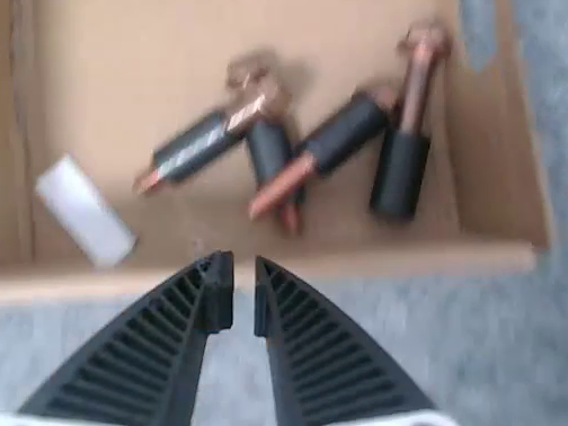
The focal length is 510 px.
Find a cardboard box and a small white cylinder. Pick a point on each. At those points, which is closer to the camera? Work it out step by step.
Cardboard box: pixel (491, 83), depth ≈ 17.2 cm
Small white cylinder: pixel (87, 210), depth ≈ 21.9 cm
Comparison: 17.2 < 21.9
Answer: cardboard box
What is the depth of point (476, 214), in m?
0.192
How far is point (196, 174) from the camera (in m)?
0.214
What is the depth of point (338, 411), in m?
0.084
